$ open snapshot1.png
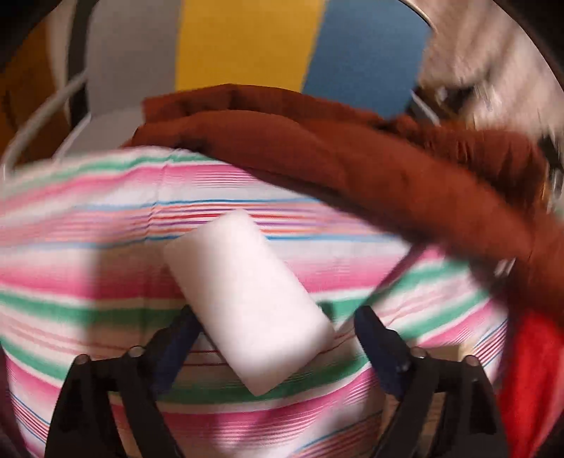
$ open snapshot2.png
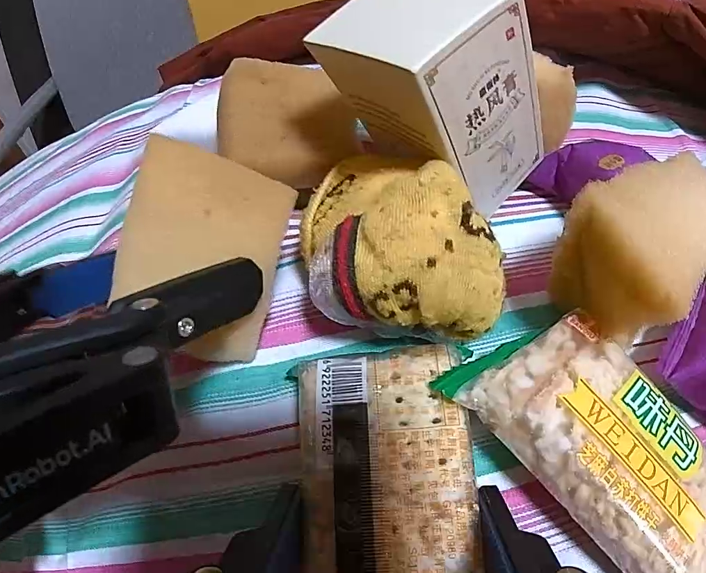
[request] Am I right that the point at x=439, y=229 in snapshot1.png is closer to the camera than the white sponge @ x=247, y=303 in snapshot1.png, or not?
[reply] No.
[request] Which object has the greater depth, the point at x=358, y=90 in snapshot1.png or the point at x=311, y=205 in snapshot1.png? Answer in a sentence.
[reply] The point at x=358, y=90 in snapshot1.png, it's more distant.
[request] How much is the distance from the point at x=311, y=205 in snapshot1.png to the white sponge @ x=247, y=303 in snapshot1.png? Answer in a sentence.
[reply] They're about 9.6 centimeters apart.
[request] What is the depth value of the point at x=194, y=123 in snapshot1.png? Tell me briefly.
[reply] Around 16.7 centimeters.
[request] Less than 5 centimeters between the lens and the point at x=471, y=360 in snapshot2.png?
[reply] No.
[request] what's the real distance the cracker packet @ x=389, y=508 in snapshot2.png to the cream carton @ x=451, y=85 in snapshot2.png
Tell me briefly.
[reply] 11.8 centimeters or so.
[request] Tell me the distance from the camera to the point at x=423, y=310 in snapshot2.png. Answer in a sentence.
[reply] That's 11.8 centimeters.
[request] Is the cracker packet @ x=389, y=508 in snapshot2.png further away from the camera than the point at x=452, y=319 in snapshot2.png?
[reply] No.
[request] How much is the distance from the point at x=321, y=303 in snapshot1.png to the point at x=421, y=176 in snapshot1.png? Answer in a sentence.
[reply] The distance is about 11.3 centimeters.
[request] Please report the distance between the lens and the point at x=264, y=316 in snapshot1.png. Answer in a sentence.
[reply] I'd say 10.3 centimeters.
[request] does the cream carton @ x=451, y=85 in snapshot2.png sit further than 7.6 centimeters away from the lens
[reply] Yes.
